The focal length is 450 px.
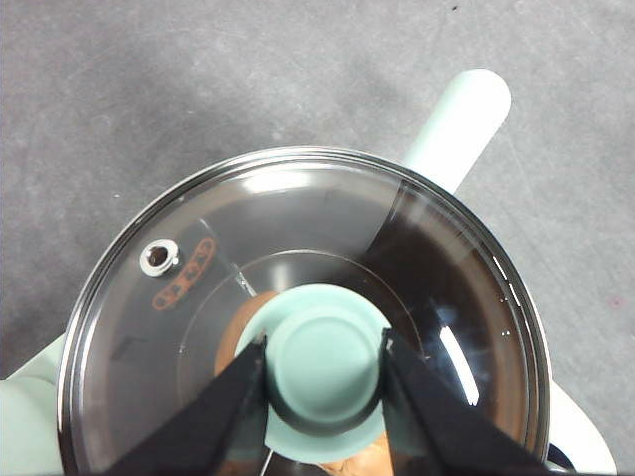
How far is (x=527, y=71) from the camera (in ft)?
1.194

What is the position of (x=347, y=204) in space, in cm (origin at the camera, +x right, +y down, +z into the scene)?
(1.1, -1.3, 17.0)

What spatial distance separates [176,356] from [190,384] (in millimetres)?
12

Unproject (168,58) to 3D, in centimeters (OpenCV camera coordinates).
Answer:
(-11.1, -13.4, 34.3)

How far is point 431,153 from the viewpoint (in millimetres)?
208

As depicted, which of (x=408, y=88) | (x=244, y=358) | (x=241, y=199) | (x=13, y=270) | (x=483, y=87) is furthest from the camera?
(x=408, y=88)

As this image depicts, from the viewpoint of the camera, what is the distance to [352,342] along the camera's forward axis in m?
0.110

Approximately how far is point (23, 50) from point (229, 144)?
0.168m

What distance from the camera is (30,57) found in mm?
335

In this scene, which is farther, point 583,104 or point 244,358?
point 583,104

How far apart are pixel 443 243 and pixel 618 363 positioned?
0.735 ft

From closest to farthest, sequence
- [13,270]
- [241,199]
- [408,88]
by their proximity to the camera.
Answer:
[241,199]
[13,270]
[408,88]

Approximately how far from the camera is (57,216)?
0.995ft

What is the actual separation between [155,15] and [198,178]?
25.7 cm

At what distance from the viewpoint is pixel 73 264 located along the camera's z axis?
295mm

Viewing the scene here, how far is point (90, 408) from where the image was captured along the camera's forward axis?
14.4 cm

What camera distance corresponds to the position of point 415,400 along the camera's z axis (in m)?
0.086

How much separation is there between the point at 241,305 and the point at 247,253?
1.9 cm

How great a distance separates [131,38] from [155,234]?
0.255 m

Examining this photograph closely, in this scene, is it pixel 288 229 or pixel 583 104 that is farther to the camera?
pixel 583 104

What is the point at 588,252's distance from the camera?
0.325 m

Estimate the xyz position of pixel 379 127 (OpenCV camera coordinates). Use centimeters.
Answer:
(4.7, -8.3, 34.1)

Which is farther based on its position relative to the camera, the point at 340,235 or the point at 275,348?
the point at 340,235
